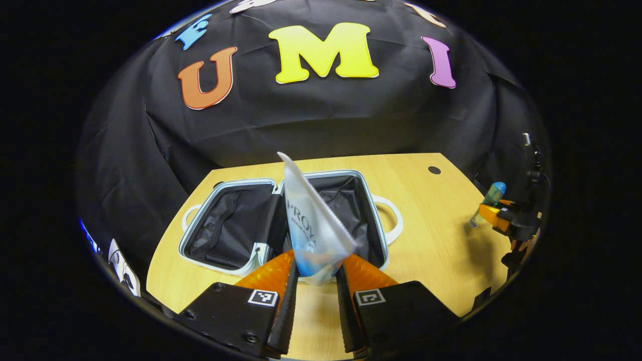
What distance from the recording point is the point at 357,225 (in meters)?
0.348

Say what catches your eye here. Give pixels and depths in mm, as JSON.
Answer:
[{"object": "tube", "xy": [311, 220], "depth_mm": 85}, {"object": "table", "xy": [441, 240], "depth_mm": 281}]

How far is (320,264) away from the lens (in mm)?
89

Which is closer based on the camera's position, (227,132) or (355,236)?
(355,236)

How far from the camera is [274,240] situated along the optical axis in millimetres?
291

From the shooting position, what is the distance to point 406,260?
26.5cm

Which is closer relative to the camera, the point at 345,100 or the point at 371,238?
the point at 371,238

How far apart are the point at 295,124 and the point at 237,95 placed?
0.868 feet

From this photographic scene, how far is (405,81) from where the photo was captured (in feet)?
1.288

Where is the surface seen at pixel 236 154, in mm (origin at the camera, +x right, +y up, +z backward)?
(-353, 136, -598)

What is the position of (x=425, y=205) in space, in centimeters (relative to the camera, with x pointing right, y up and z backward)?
(30.2, -7.6, -38.2)

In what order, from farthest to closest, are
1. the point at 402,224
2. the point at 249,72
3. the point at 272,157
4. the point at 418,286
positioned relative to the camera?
the point at 272,157, the point at 249,72, the point at 402,224, the point at 418,286

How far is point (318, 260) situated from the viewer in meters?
0.088

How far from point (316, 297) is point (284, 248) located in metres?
0.137

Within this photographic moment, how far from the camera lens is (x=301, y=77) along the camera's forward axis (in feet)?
1.353

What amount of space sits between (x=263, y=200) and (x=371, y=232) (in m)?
0.282

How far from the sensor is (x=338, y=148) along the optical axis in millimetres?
599
